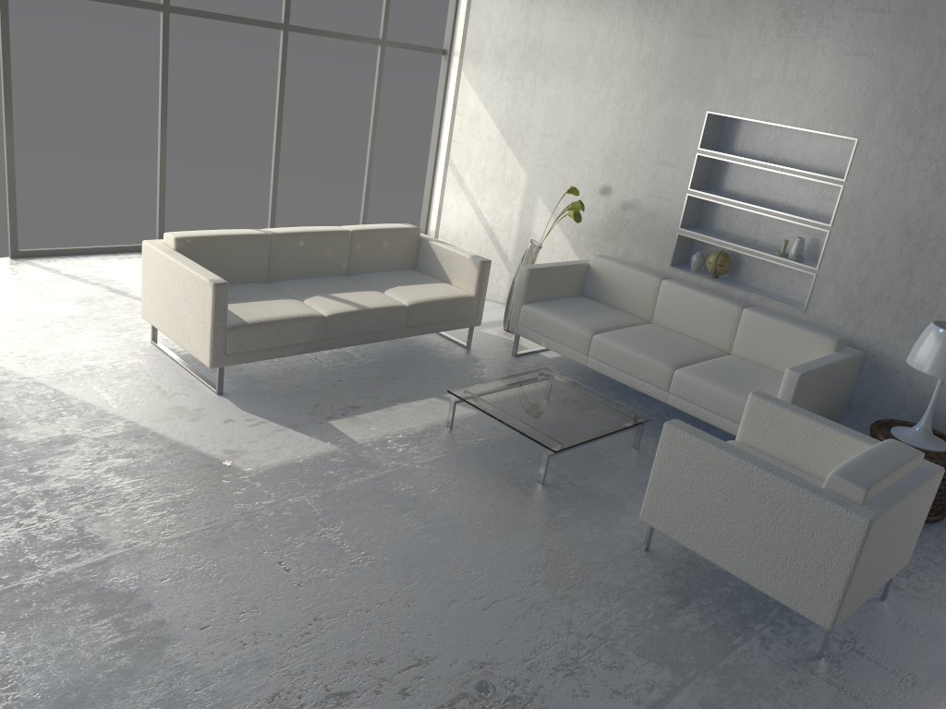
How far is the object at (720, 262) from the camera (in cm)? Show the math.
Endpoints: (718, 250), (718, 277)
Actual size ≈ 17.3 cm
Size in pixels = 277 - 250 = 27 px
Focal length ≈ 820 px
Distance = focal length · actual size / size in pixels = 820 · 17.3 / 27 = 525.4 cm
